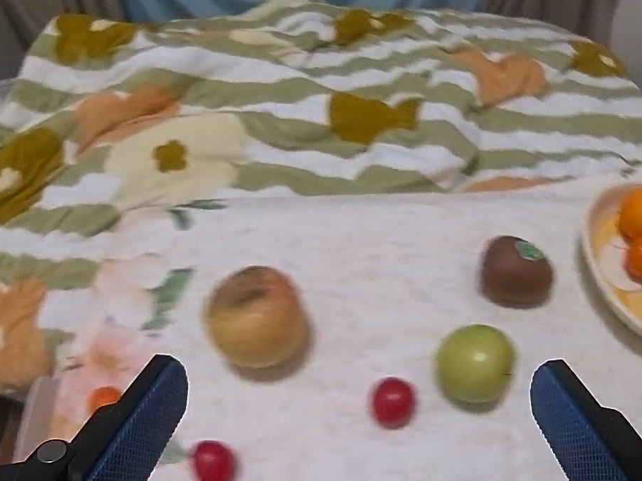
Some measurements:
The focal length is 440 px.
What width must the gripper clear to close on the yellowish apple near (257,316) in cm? My estimate is 6.8 centimeters.
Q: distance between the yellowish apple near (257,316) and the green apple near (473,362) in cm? Straight line: 14.2 centimeters.
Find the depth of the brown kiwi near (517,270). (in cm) 31.9 centimeters from the camera.
